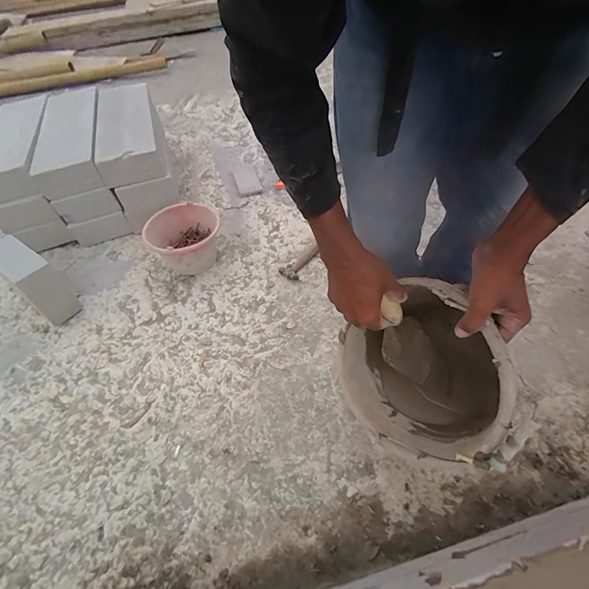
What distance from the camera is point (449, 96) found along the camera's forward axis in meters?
0.460

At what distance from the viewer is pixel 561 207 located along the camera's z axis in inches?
14.38

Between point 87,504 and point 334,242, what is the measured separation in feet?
2.748

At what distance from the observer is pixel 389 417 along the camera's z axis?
602mm

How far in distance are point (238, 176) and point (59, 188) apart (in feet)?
2.287

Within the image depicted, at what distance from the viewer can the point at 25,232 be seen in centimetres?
123.9

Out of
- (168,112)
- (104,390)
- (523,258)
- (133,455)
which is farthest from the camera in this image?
(168,112)

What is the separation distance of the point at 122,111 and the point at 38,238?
59.6 cm

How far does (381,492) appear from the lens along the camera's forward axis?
769 mm

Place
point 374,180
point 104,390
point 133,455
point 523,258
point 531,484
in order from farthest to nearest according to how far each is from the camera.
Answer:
1. point 104,390
2. point 133,455
3. point 531,484
4. point 374,180
5. point 523,258

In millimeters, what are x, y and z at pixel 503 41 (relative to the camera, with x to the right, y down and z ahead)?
(232, -281, 383)

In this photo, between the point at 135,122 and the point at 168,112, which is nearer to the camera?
the point at 135,122

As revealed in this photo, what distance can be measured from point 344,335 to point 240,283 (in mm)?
629

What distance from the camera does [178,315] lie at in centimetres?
111.3

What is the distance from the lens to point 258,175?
60.76 inches

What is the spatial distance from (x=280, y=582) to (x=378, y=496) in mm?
261

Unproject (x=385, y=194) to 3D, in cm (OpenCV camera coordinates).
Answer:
(14.1, -15.6, 53.7)

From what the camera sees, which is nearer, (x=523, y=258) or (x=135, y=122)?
(x=523, y=258)

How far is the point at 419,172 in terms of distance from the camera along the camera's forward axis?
53.6 centimetres

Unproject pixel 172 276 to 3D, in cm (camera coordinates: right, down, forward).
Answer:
(-43.0, -6.4, 121.8)

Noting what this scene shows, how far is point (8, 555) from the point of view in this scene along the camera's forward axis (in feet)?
2.396

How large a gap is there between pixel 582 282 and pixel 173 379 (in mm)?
1233

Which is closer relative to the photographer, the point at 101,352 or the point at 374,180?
the point at 374,180
